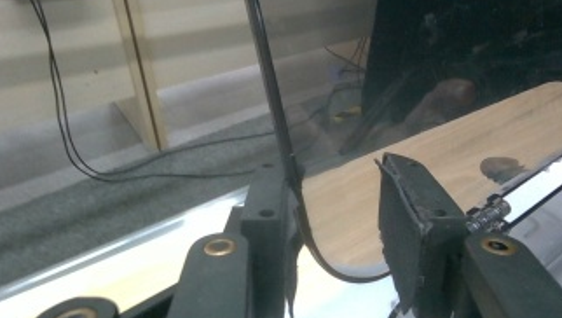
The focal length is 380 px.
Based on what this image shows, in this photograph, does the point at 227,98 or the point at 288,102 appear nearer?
the point at 288,102

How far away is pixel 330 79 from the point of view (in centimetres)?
9.9

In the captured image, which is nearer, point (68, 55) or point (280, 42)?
point (280, 42)

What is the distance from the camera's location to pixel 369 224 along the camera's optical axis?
4.70 inches

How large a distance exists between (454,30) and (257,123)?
1473 millimetres

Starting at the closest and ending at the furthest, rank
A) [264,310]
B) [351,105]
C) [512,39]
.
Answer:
[264,310], [351,105], [512,39]

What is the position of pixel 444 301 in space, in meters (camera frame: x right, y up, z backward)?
(0.034, -0.029, -0.076)

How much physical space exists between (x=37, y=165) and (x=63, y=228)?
1.133 ft

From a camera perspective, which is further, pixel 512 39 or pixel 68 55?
pixel 68 55

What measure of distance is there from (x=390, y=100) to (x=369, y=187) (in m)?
0.030

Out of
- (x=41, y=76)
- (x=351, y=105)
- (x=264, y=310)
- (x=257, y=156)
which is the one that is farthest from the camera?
(x=257, y=156)

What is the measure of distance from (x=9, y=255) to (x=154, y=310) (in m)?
1.262

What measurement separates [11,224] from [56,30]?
586 millimetres

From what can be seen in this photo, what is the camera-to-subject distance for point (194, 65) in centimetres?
132.9

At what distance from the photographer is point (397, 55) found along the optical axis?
0.401 ft

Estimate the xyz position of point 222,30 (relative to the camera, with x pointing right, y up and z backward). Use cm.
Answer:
(-19.9, 44.0, -131.4)

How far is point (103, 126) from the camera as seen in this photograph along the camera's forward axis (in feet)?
5.022

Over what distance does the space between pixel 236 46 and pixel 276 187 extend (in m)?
1.362

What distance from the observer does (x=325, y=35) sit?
95 millimetres

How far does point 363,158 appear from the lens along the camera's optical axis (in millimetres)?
117

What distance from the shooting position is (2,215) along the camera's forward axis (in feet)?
3.862

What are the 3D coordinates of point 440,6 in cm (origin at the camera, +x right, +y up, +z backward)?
(5.8, 5.6, -13.5)

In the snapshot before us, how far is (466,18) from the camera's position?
149 millimetres
